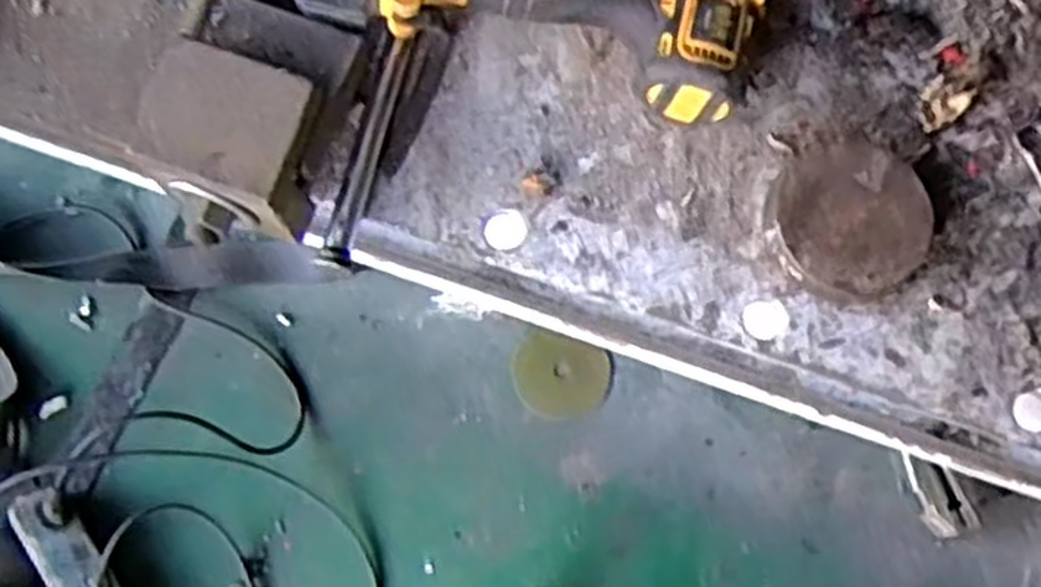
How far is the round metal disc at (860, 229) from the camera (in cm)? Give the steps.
Edges: (766, 214), (934, 214)
True size ≈ 8.9 cm
Size in the image = 934 - 766 = 168 px
Focal length ≈ 1050 px
Depth = focal length × true size / size in the image = 1050 × 8.9 / 168 = 55.6 cm
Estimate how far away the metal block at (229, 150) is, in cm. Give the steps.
Edges: (139, 100), (298, 154)
True size ≈ 8.7 cm
Size in the image = √((298 - 139)² + (154 - 100)²) = 168 px
Depth = focal length × true size / size in the image = 1050 × 8.7 / 168 = 54.4 cm
